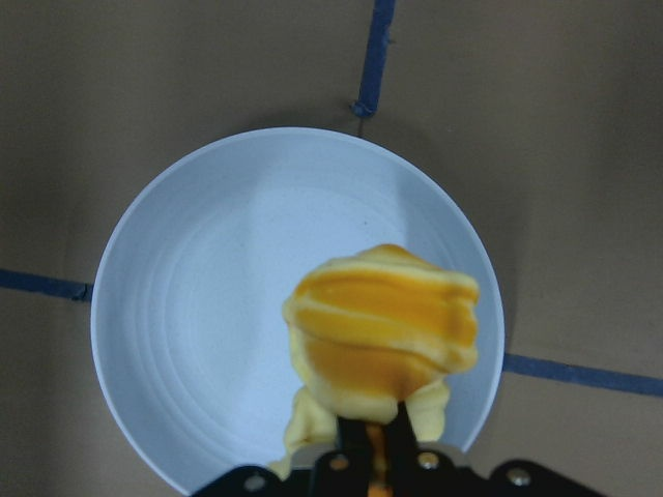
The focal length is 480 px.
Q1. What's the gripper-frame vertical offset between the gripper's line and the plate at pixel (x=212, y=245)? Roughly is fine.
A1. up by 5 cm

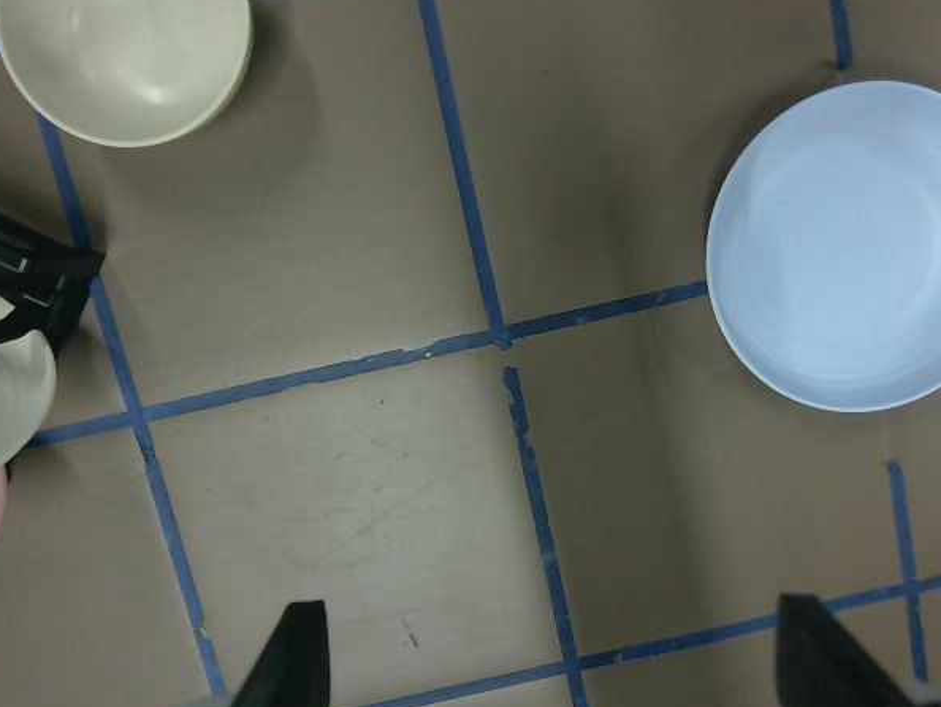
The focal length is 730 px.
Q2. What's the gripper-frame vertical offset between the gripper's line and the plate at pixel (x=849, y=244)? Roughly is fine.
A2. up by 9 cm

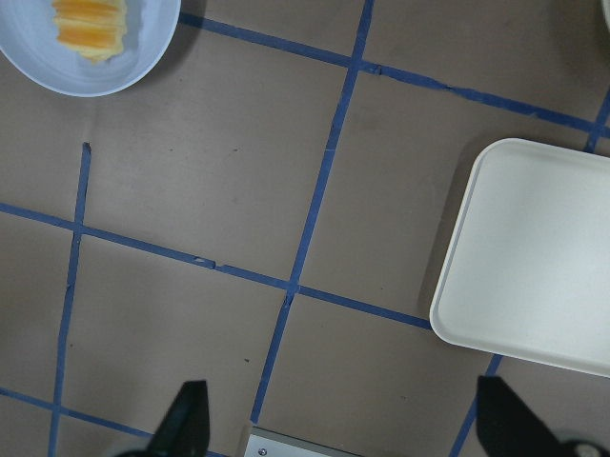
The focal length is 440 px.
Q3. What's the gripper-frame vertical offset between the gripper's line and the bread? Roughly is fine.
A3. up by 21 cm

